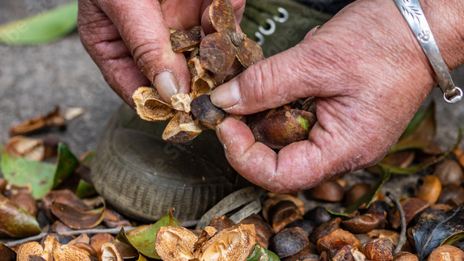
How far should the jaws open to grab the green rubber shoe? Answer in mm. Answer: approximately 91mm
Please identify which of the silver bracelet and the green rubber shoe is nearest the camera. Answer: the silver bracelet
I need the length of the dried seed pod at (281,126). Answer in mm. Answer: approximately 38mm
